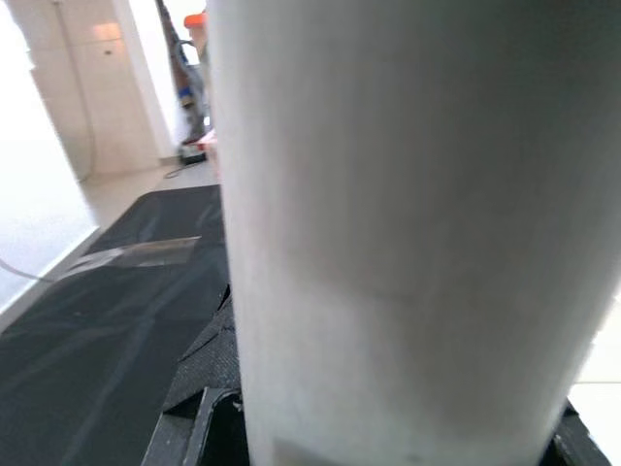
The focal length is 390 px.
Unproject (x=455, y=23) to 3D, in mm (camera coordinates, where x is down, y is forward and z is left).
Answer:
(-20, 39, -14)

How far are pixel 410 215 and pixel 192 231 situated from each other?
0.462 m

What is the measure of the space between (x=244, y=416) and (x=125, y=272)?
40.0 cm

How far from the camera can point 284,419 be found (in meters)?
0.061

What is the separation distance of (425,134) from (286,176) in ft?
0.055

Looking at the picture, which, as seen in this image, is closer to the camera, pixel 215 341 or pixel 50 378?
pixel 215 341

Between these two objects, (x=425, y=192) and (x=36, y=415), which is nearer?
(x=425, y=192)

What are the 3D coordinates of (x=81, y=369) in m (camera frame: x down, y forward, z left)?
(0.109, 0.306, 0.179)

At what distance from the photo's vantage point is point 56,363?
0.314 meters

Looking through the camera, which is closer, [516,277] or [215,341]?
[516,277]

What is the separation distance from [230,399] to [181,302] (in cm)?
32.1

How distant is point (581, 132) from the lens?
0.140 feet

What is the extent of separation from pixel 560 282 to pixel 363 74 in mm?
35

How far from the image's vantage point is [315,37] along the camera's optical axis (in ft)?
0.136

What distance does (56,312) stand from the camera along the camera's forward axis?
14.67 inches

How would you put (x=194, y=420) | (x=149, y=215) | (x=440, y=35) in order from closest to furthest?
(x=440, y=35) < (x=194, y=420) < (x=149, y=215)

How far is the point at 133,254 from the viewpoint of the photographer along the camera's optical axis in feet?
1.466

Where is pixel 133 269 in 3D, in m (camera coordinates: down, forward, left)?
(0.043, 0.421, 0.190)

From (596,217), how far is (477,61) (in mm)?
24

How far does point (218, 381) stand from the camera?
0.216 ft

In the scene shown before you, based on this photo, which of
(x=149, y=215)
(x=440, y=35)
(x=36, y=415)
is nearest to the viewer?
(x=440, y=35)

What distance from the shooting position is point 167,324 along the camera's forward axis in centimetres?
33.9

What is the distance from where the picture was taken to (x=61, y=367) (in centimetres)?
31.0
